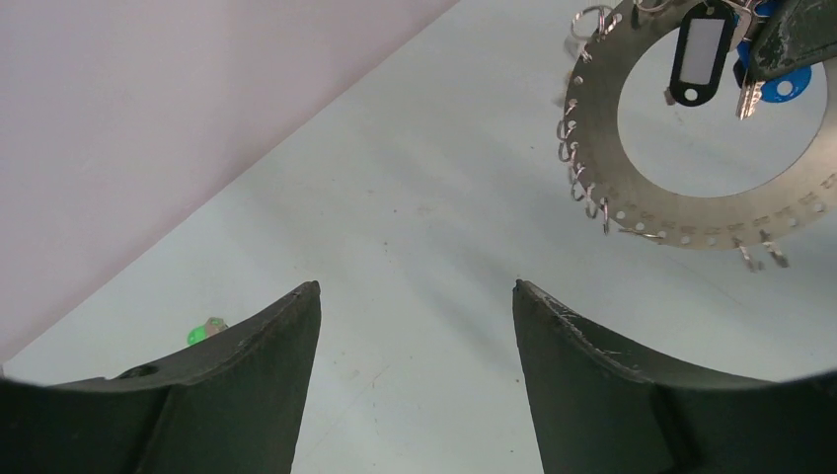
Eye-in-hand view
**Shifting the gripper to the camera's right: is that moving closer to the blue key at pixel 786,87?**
yes

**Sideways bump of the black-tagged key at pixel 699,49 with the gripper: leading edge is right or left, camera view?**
right

